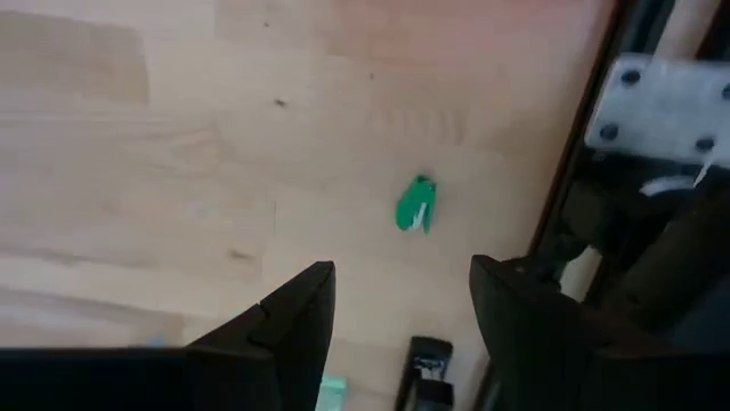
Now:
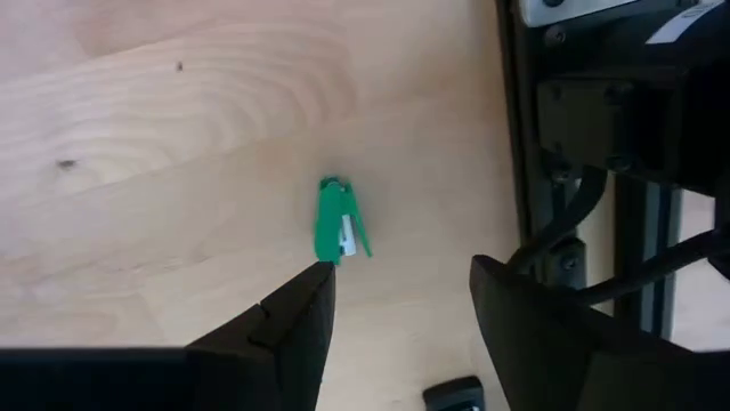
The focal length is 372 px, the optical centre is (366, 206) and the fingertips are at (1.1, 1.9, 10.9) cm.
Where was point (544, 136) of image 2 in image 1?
[564, 210]
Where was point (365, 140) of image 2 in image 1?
[456, 164]
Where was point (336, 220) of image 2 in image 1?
[416, 203]
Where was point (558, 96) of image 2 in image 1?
[581, 192]
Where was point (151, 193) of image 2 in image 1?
[316, 138]
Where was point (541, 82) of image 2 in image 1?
[576, 180]
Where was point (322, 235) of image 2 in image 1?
[401, 209]
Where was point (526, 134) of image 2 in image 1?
[556, 204]
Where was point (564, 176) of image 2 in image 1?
[566, 238]
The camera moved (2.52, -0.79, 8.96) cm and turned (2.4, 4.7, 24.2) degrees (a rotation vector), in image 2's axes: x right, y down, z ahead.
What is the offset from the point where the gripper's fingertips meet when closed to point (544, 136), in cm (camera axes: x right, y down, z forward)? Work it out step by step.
Match in image 1: (564, 210)
Lens distortion: small
Without the rotation = (564, 210) rotated by (-2.4, -4.7, -24.2) degrees = (515, 153)
Parallax in x = 515 − 544 = -29 px
Pixels from centre = 515 − 366 = 149 px
Depth = (focal length × move right − pixels from centre × move ahead) / parallax = (372 × 2.52 − 149 × 8.96) / (-29) = (937.44 − 1335.04) / (-29) = -397.6 / (-29) = 13.7 cm
Right of the camera = (x − centre x) × depth / focal length = (544 − 366) × 13.7 / 372 = 6.6 cm
Down from the camera = (y − centre y) × depth / focal length = (136 − 206) × 13.7 / 372 = -2.6 cm
Offset = (right, down, depth) − fingertips = (6.6, -2.6, 13.7) − (1.1, 1.9, 10.9) = (5.5, -4.5, 2.8) cm
Between the fingers? no
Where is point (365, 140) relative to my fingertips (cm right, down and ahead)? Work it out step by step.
Match in image 1: (456, 164)
Lens distortion: small
Without the rotation = (456, 164) rotated by (-2.4, -4.7, -24.2) degrees = (403, 154)
Parallax in x = 403 − 365 = 38 px
Pixels from centre = 403 − 366 = 37 px
Depth = (focal length × move right − pixels from centre × move ahead) / parallax = (372 × 2.52 − 37 × 8.96) / 38 = (937.44 − 331.52) / 38 = 605.92 / 38 = 15.9 cm
Right of the camera = (x − centre x) × depth / focal length = (365 − 366) × 15.9 / 372 = 0.0 cm
Down from the camera = (y − centre y) × depth / focal length = (140 − 206) × 15.9 / 372 = -2.8 cm
Offset = (right, down, depth) − fingertips = (0.0, -2.8, 15.9) − (1.1, 1.9, 10.9) = (-1.1, -4.7, 5.0) cm
Between the fingers? no
